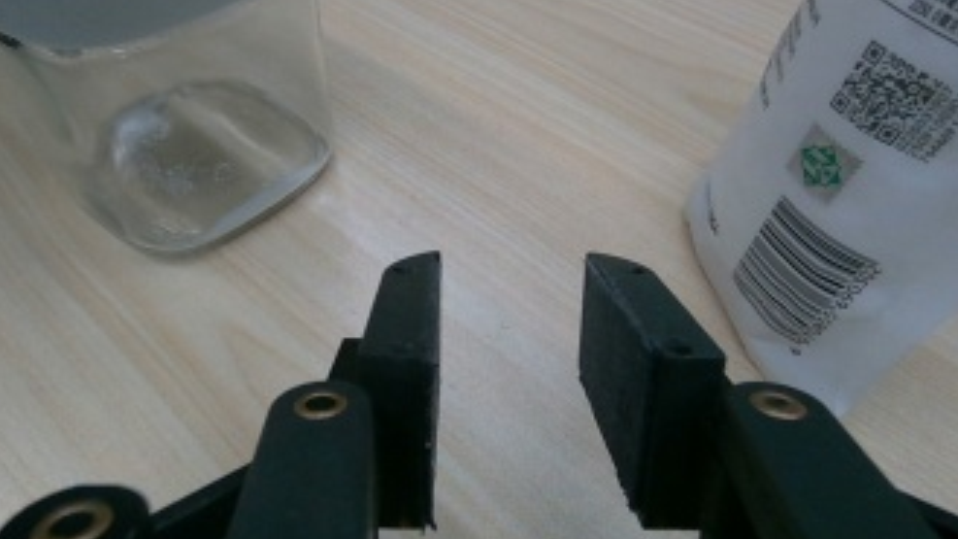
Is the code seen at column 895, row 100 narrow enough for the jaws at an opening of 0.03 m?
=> yes
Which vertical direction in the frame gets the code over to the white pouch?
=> down
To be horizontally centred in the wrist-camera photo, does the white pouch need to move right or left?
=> left
